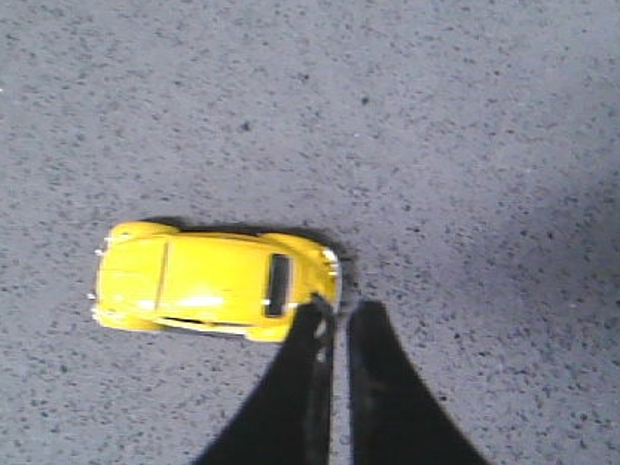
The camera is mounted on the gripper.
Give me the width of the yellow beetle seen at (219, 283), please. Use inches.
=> 1.7 in.
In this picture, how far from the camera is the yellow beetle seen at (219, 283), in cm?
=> 31.0 cm.
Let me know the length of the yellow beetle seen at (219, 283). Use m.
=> 0.108 m.
